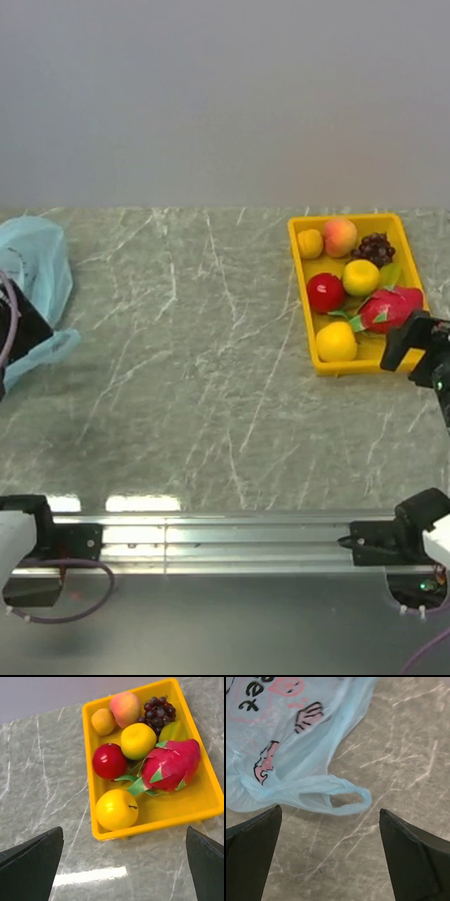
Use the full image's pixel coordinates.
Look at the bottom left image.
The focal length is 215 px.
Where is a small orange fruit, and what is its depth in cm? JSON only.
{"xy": [103, 720], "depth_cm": 51.8}
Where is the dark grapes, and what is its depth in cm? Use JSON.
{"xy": [158, 710], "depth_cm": 48.1}
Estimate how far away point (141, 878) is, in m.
0.409
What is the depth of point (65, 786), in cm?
53.4
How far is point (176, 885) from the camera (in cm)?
39.1
